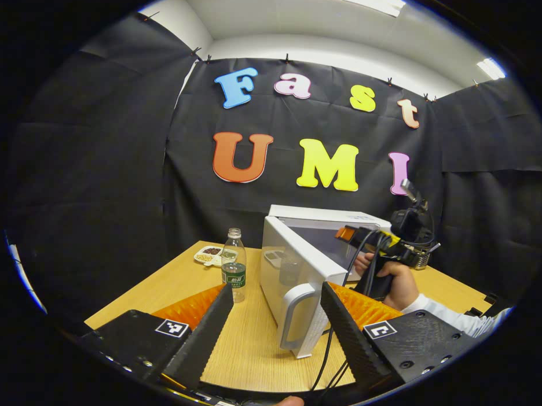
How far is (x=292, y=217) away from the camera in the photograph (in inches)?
18.09

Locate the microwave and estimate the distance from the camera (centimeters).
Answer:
[332, 225], 45.6 centimeters

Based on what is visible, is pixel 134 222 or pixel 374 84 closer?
pixel 134 222

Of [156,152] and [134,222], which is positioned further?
[156,152]

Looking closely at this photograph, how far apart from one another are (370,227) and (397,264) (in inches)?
9.27

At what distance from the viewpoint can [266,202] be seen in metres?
0.896

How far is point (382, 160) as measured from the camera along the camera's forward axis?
0.878 meters

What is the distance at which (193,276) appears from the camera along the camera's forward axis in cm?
47.8

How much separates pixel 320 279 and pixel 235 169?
31.57 inches

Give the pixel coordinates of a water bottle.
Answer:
[234,265]

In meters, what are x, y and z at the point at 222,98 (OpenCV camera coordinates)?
(-0.280, -0.660, 0.855)

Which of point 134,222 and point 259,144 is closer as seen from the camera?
point 134,222

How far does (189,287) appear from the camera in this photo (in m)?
0.409

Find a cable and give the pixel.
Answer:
(326, 354)

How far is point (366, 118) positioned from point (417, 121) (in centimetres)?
41.8

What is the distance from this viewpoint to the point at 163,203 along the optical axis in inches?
31.23

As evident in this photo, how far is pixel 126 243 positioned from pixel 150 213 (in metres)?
0.202

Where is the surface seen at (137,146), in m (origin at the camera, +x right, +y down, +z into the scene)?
(-0.584, -0.279, 0.612)

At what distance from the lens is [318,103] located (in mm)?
890

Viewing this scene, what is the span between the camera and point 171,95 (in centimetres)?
71.0
